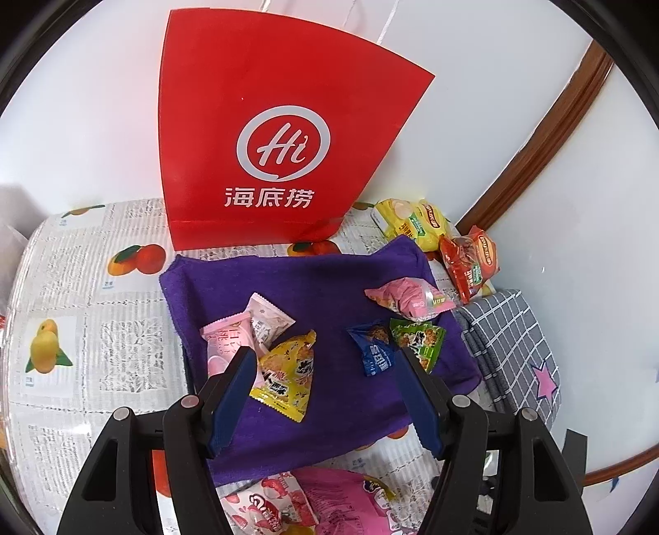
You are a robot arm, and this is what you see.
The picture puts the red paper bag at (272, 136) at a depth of 7.4 inches.
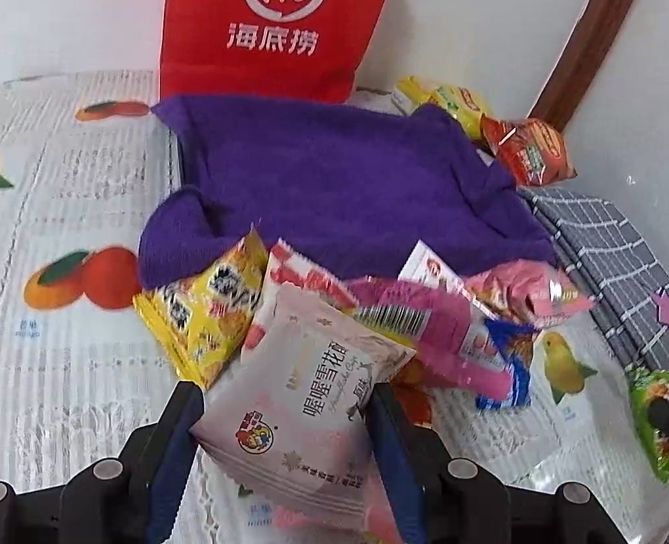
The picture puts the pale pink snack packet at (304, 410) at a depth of 4.1 inches.
